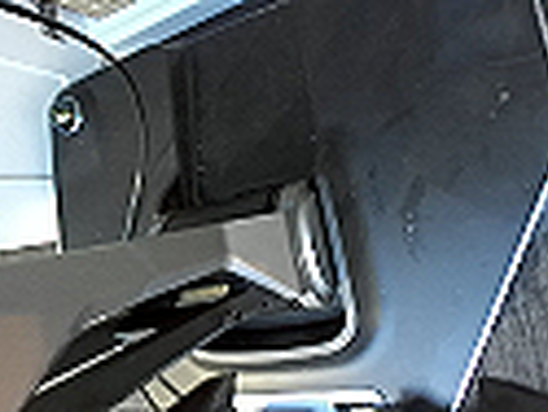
<question>Along the viewing direction, how far away is the spot at 458,173?</question>
<answer>roughly 37.5 cm</answer>
<question>Figure out whether the spot at 19,142 or the spot at 164,85 is nearer the camera.</question>
<answer>the spot at 164,85</answer>
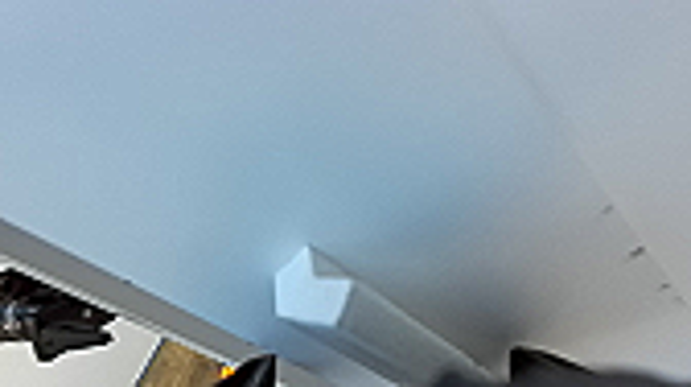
<question>Along the viewing direction, how far away is the spot at 39,302?</question>
<answer>roughly 38.3 cm</answer>
